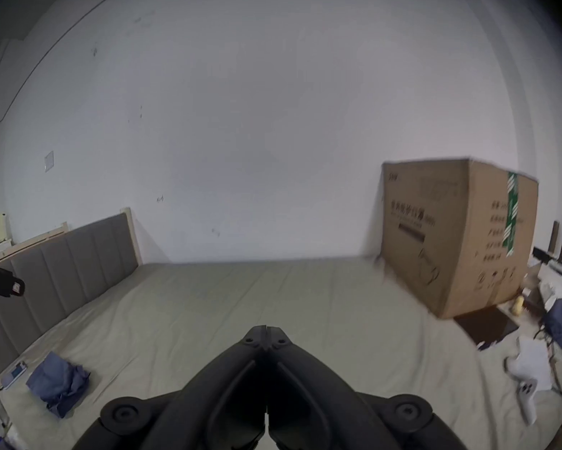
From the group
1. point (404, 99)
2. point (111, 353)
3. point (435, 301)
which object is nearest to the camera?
point (111, 353)

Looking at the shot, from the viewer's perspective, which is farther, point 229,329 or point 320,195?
point 320,195

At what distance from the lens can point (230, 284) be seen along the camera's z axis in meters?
0.840

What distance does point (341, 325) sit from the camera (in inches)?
21.71

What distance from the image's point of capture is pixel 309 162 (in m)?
1.003

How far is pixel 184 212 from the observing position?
3.546ft

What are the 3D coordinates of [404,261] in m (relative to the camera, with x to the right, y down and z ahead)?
(0.550, 0.152, 0.797)

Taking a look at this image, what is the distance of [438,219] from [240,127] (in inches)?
37.77

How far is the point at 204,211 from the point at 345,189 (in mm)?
762

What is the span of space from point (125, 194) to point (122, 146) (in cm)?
32.1

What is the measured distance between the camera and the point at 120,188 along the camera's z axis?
104.8 cm

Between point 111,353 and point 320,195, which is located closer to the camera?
point 111,353

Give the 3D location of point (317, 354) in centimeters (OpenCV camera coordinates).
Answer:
(9.9, 32.7, 44.8)

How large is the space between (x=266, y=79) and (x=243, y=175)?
535 millimetres

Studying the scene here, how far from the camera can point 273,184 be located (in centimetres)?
103.4

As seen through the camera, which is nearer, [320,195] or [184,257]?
[320,195]

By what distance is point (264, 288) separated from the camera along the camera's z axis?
79.4cm

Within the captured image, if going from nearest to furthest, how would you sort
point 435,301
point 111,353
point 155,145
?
point 111,353
point 435,301
point 155,145

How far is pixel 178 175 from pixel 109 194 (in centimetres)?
59.1

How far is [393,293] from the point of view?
2.255 feet

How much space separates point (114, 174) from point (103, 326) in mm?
996

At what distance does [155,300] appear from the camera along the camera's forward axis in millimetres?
702

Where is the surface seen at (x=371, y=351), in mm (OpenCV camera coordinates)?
(246, 321, 433)
